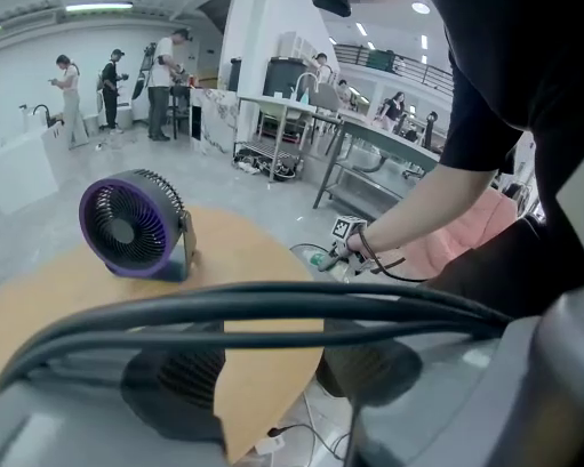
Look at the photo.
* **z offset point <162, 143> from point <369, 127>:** 0.88 m
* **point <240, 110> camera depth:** 1.63 m
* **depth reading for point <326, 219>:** 1.38 m
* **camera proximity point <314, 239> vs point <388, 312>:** Point <388, 312>
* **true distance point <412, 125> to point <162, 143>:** 6.90 m
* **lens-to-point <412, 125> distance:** 4.69 m
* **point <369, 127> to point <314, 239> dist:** 0.81 m
